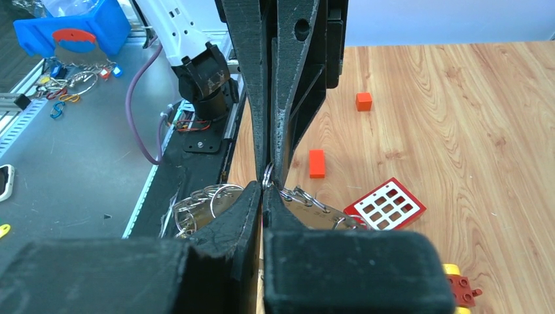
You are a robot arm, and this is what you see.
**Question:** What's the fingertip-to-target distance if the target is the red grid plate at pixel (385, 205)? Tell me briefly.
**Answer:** About 11.9 in straight-line.

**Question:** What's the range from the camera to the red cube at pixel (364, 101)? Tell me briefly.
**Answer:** About 21.0 in.

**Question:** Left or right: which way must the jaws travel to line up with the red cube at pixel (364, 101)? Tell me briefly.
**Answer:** Right, judging by the image.

